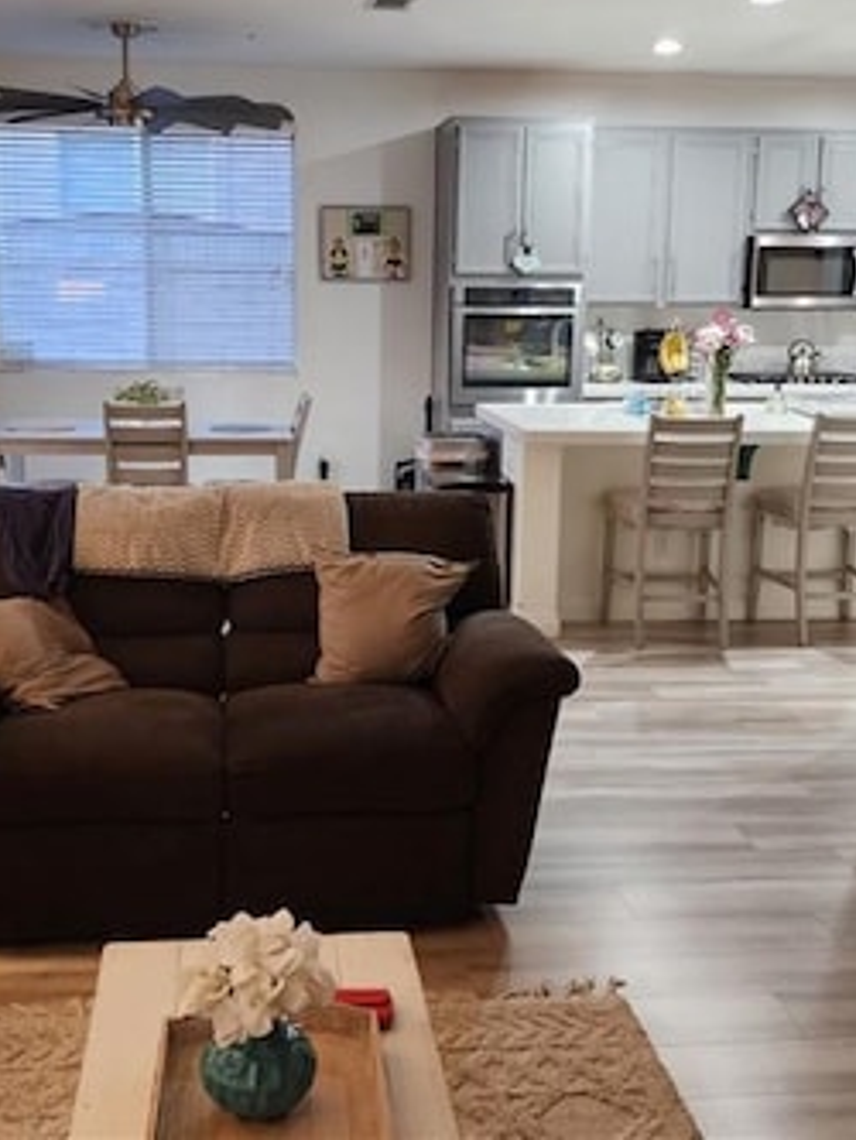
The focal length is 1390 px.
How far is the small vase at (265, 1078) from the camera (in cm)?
176.4
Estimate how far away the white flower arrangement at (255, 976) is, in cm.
178.6
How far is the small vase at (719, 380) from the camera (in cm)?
585.5
